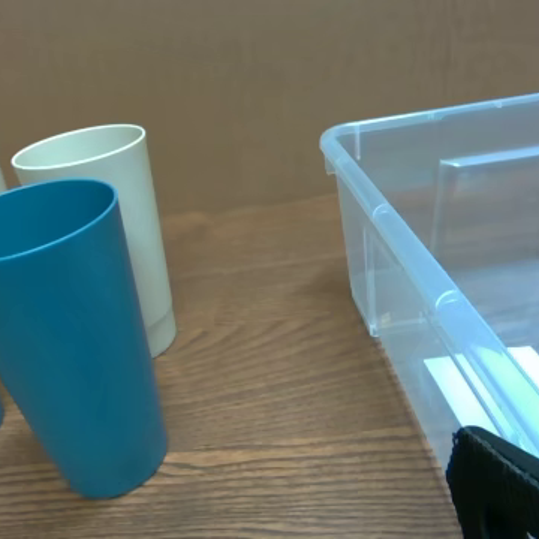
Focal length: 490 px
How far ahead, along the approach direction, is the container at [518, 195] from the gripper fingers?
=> ~31.5cm
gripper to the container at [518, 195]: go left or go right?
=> right
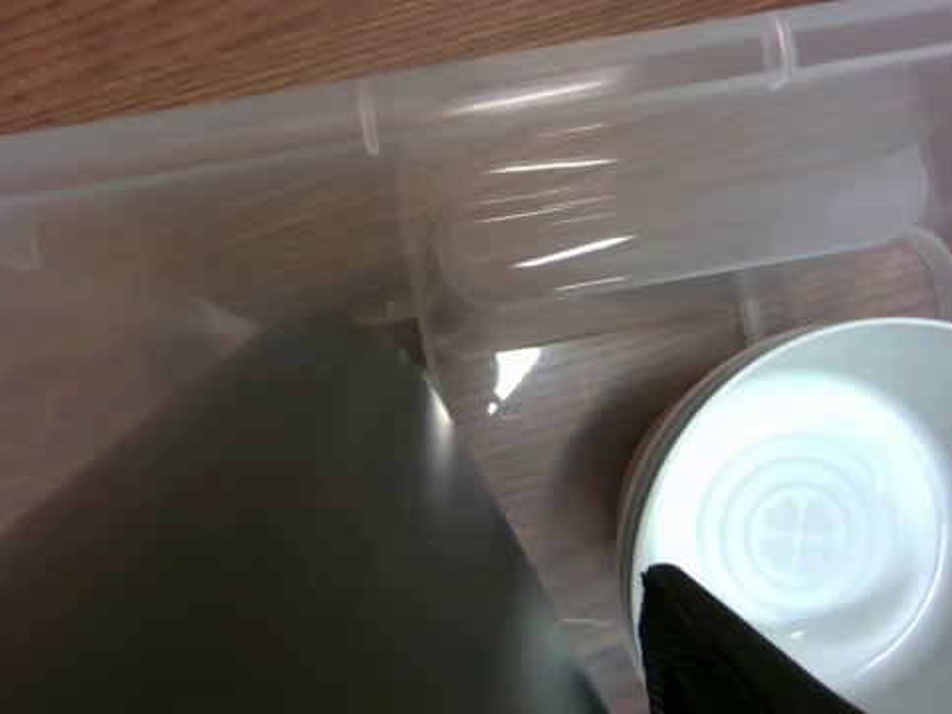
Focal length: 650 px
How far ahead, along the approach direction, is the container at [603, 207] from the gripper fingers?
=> ~14.3cm
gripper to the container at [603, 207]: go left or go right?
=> right
